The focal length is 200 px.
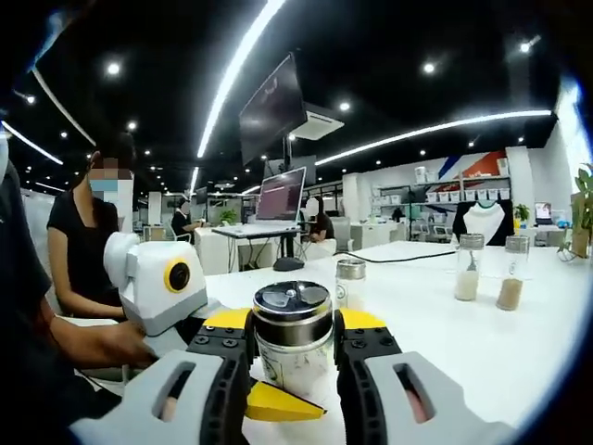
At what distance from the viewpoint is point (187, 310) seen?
134 millimetres

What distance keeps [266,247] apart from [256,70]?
2.386 meters

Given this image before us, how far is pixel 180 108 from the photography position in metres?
2.578

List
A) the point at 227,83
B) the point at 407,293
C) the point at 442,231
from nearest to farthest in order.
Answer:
the point at 407,293 < the point at 227,83 < the point at 442,231

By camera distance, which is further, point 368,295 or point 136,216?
point 136,216

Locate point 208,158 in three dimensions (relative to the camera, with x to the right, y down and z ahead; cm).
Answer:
(-241.5, -182.4, 498.0)

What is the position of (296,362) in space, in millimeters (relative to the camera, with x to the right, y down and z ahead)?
(1, 75, 86)

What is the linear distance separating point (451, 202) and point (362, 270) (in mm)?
5033

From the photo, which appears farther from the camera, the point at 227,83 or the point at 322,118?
the point at 322,118

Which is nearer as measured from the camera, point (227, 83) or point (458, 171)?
point (227, 83)

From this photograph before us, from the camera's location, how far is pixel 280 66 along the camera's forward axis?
64.6 centimetres

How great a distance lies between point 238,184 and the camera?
5693 millimetres

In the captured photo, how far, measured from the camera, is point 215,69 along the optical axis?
1.889 meters

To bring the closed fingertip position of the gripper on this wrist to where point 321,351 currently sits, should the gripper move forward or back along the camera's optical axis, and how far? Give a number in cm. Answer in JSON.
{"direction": "back", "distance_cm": 3.7}

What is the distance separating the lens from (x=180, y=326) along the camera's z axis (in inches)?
4.97

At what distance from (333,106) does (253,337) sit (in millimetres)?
3676

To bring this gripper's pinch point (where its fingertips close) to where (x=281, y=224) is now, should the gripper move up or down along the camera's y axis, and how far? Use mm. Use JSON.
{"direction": "up", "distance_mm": 46}

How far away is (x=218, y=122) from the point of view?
10.936ft

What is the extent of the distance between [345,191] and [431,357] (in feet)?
19.864

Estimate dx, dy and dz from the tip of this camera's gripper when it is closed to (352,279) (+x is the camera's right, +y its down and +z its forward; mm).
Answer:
(71, 25, 133)

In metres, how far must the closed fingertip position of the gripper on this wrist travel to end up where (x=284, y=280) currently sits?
0.360

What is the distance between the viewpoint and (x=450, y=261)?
0.498m

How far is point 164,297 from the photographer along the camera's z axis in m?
0.111

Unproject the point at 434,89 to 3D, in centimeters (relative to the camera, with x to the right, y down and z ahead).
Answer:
(224.5, -213.5, 197.6)

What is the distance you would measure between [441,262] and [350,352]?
653 millimetres

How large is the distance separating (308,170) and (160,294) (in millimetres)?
2022

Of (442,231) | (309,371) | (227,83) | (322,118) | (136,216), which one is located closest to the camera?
(309,371)
